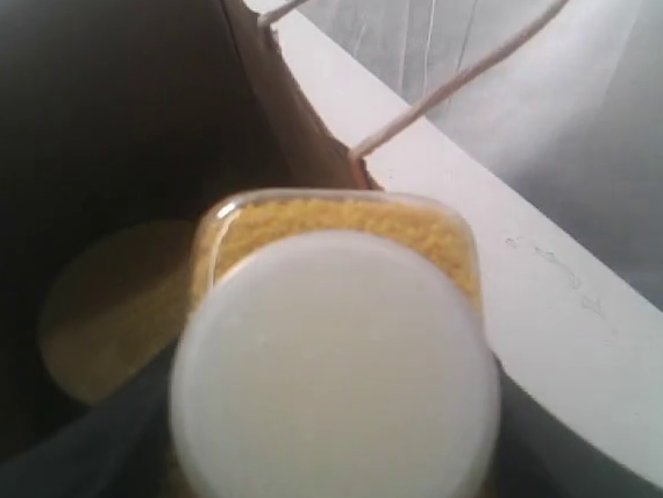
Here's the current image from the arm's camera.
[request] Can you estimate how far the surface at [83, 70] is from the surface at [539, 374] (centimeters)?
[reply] 33.5 cm
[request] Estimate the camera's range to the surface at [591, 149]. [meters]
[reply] 0.493 m
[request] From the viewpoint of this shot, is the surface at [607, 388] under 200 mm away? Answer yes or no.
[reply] no
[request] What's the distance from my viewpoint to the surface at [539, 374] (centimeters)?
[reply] 40.0 cm
